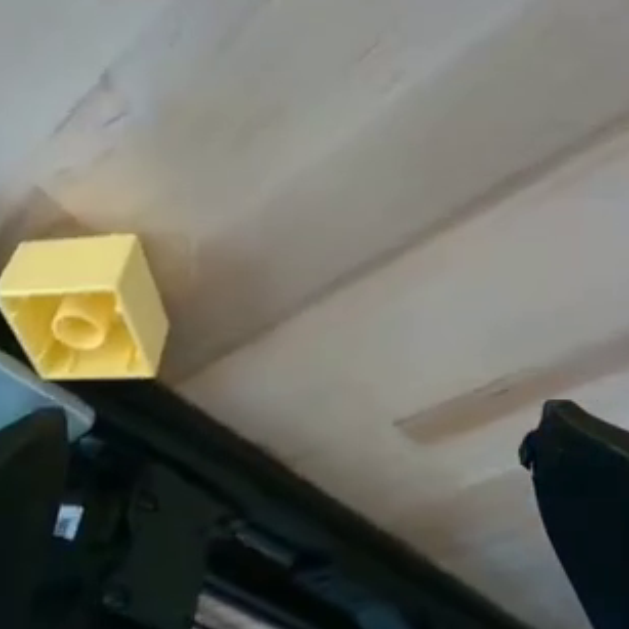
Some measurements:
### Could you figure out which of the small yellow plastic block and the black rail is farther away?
black rail

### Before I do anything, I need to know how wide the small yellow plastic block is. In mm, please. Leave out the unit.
39

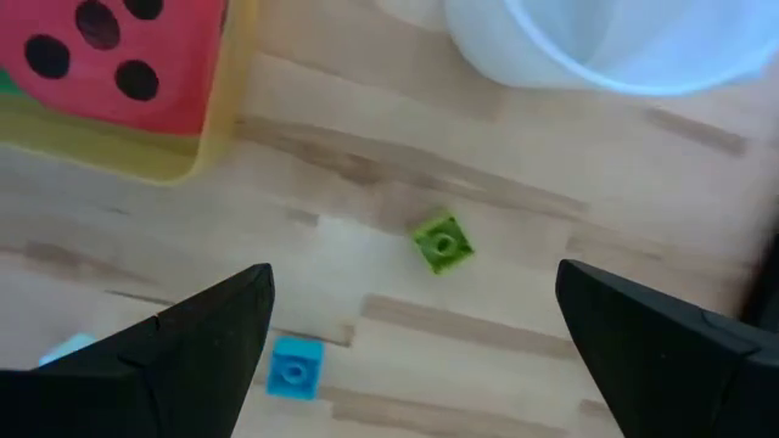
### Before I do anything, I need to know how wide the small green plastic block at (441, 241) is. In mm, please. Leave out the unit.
29

